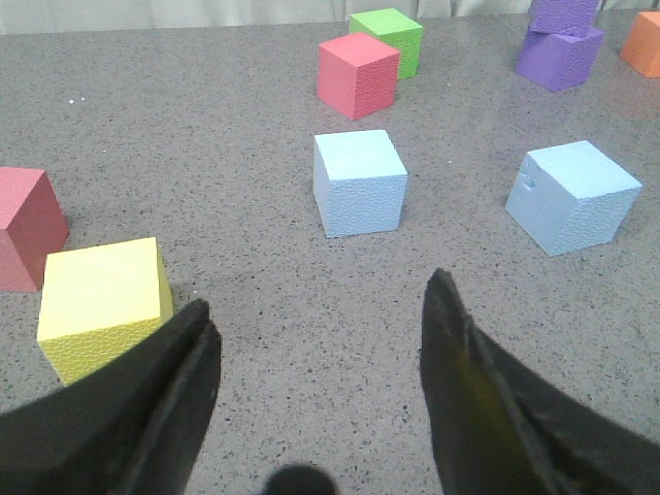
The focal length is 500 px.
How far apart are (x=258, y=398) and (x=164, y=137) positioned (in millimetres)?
295

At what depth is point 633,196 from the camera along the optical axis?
0.38 metres

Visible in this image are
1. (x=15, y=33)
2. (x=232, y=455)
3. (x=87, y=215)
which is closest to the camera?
(x=232, y=455)

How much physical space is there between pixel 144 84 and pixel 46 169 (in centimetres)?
16.7

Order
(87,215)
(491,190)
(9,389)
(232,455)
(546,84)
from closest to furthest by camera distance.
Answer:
(232,455), (9,389), (87,215), (491,190), (546,84)

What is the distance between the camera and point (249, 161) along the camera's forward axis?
1.549 ft

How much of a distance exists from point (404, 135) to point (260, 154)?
149 millimetres

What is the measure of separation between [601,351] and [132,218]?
35.6 centimetres

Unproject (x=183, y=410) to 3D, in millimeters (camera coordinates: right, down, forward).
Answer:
(-27, 34, 92)

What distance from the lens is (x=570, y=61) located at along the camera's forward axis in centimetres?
57.5

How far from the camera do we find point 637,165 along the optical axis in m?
0.49

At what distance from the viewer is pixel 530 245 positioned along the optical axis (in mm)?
404

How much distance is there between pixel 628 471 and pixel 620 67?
71.6 centimetres

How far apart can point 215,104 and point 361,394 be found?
361 millimetres

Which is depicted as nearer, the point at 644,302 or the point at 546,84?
the point at 644,302

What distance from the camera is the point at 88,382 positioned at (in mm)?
78

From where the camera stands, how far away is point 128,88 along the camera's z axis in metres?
0.56

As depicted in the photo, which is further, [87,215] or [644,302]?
[87,215]

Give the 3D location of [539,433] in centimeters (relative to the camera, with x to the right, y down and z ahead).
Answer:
(2.9, 2.9, 7.2)

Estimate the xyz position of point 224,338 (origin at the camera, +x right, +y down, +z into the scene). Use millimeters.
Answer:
(-69, 74, 330)

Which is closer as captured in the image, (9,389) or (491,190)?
(9,389)

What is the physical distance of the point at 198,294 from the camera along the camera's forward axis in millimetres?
355

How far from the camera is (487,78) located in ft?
2.01
